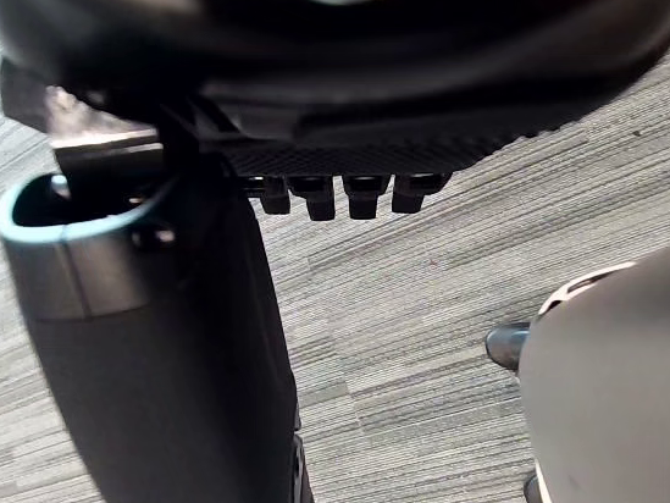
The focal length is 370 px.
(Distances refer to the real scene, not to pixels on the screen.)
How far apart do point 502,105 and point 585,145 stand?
604mm

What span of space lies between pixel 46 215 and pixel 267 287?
0.125 feet

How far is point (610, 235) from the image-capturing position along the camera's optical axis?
51.2 cm

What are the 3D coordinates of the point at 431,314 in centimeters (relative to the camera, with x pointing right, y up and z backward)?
(15.0, -9.8, -57.0)

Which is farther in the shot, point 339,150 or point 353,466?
point 353,466

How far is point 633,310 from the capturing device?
0.356 feet

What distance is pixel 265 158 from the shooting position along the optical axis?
7.1cm

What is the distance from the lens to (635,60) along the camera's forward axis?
2.00 inches

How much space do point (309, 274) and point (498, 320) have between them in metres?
0.309

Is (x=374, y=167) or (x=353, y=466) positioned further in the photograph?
(x=353, y=466)

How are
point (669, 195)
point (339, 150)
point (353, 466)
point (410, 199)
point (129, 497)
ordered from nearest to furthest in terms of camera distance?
point (129, 497), point (339, 150), point (410, 199), point (669, 195), point (353, 466)

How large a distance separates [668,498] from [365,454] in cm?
56.4

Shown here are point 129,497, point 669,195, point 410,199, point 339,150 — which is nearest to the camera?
point 129,497

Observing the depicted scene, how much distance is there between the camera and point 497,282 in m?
0.547

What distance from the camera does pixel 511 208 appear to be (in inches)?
21.83

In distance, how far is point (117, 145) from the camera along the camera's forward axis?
0.159 feet

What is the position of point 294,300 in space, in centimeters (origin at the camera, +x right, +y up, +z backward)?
(-7.1, -8.9, -64.9)

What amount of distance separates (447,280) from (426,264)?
0.130 feet

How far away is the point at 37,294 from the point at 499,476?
0.640 m

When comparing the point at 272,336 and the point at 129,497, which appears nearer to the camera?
the point at 129,497

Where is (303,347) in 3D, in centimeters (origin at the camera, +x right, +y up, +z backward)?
(-5.5, -16.8, -63.3)

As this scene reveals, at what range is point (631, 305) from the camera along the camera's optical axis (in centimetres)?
11.0

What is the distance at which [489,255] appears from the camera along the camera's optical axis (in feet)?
1.818
